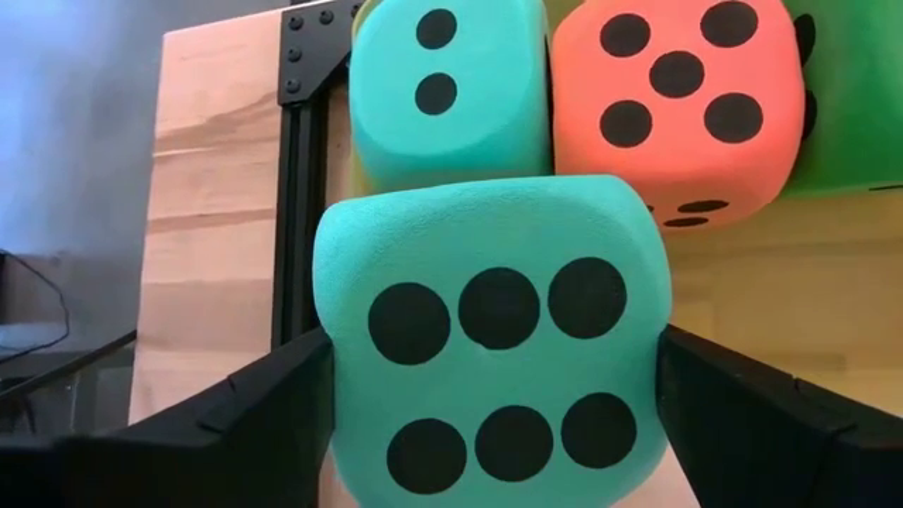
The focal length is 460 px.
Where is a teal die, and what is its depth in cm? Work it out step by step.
Position in the image: (491, 339)
Edges: (336, 352), (656, 338)
Apparent size = sqrt((656 - 336)**2 + (352 - 338)**2) = 320 px
Real size ~ 6.7 cm
Depth = focal length * real size / apparent size = 460 * 6.7 / 320 = 9.6 cm
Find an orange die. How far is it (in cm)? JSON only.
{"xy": [677, 103], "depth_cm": 14.8}
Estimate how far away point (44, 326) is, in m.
1.410
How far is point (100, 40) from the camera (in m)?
1.538
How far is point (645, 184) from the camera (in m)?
0.151
